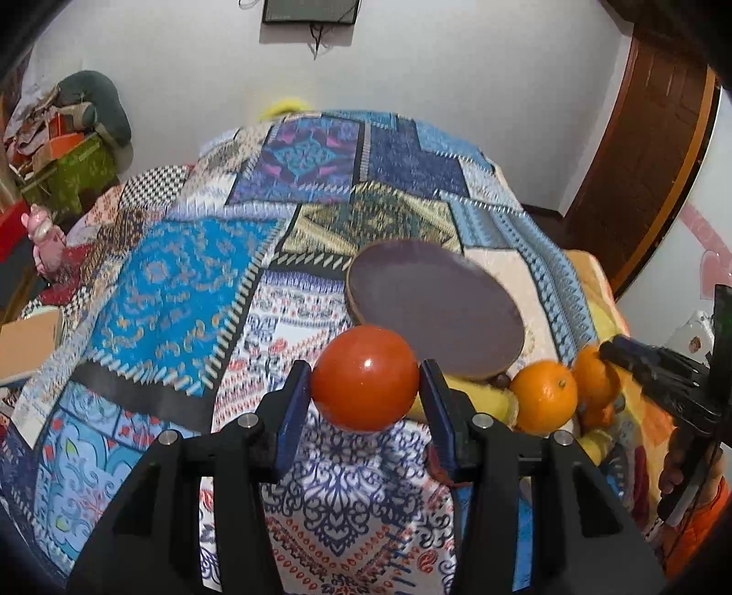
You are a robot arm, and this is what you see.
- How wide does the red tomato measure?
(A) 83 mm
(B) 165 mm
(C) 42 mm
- (C)
